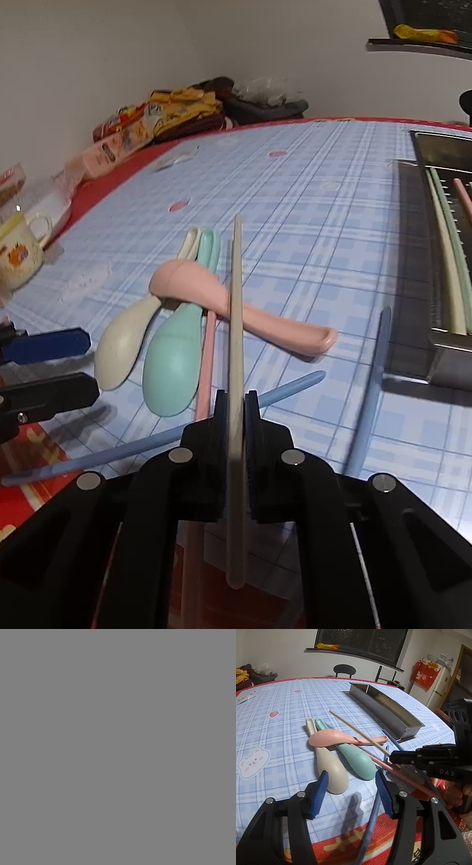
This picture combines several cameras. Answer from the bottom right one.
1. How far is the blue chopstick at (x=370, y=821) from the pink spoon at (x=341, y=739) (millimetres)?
Looks like 129 millimetres.
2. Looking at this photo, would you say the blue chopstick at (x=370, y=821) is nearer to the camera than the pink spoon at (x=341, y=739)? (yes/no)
yes
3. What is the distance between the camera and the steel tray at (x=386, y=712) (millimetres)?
It's about 264 millimetres away.
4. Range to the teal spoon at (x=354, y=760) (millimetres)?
Close to 158 millimetres.
